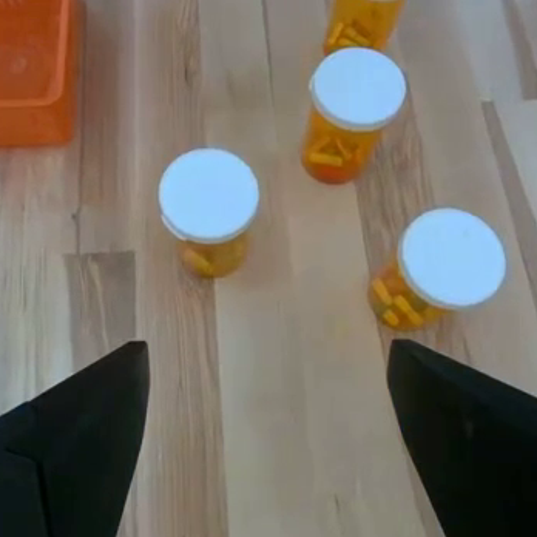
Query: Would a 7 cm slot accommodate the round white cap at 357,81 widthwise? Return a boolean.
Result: True
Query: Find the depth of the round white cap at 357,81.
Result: ~24.3 cm
